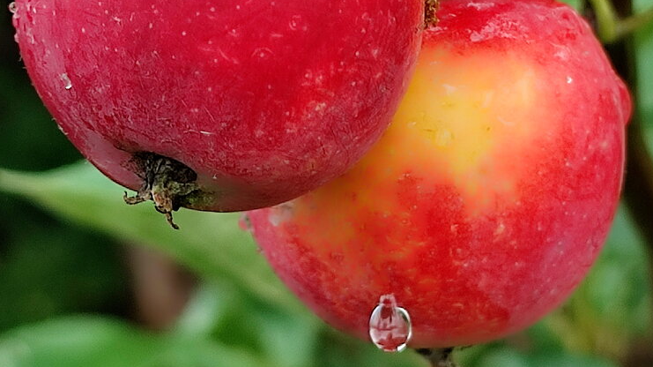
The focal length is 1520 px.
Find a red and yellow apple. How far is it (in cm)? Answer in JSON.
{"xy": [469, 182], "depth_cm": 15.1}
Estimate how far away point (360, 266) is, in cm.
15.5
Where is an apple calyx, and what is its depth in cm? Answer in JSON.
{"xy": [167, 185], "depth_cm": 14.3}
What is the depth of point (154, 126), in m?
0.139
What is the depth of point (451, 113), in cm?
15.3
